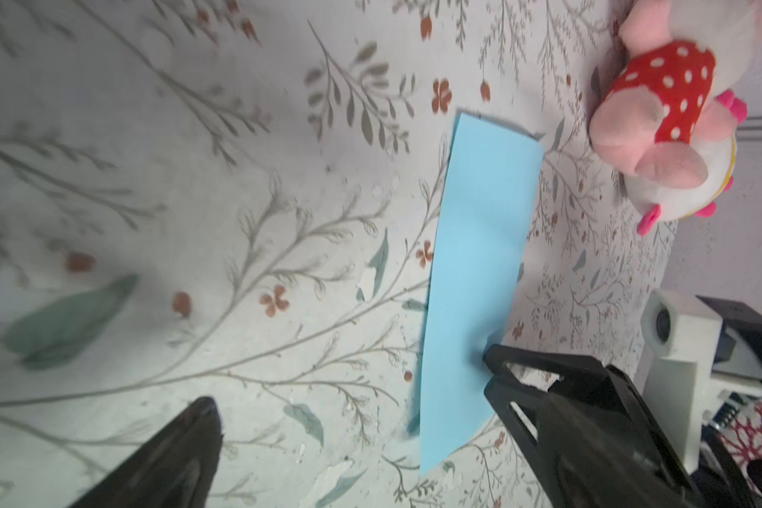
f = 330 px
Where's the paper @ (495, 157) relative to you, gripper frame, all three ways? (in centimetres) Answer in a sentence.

In gripper coordinates, the offset from the fingertips to the paper @ (495, 157) is 7.5 cm to the right, 2.7 cm up and 14.8 cm forward.

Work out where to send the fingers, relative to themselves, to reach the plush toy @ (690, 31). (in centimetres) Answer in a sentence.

Your fingertips get to the plush toy @ (690, 31) if you move the hand 24.7 cm to the right, 9.7 cm up and 23.4 cm forward.

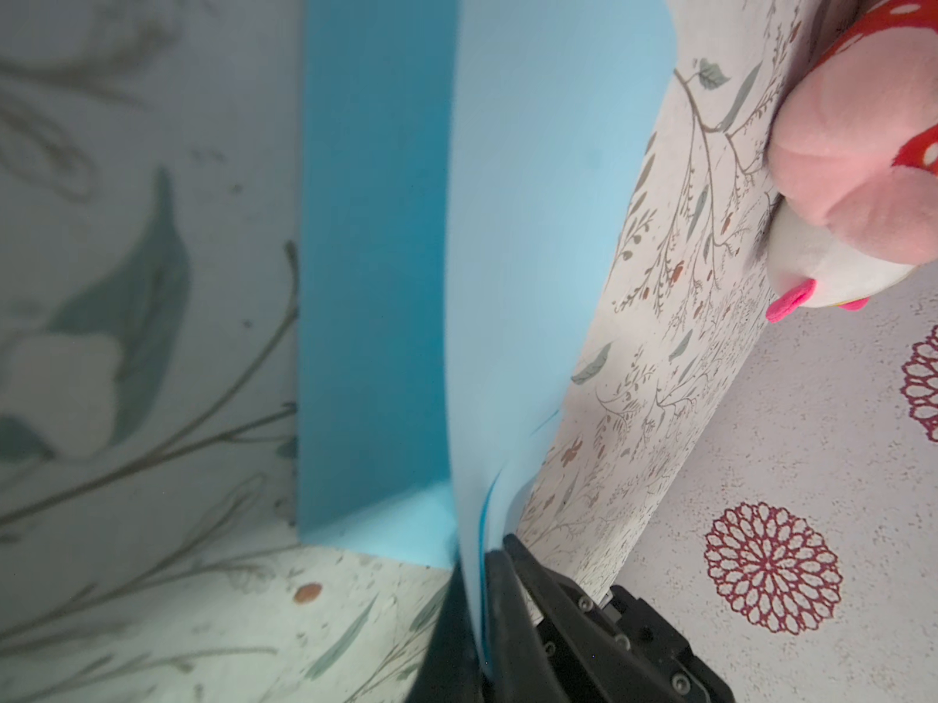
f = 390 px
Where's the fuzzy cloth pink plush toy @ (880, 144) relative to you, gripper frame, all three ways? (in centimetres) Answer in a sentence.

In gripper coordinates, the offset from the fingertips to the fuzzy cloth pink plush toy @ (880, 144) is 15.5 cm to the right, 8.5 cm up and 10.5 cm forward.

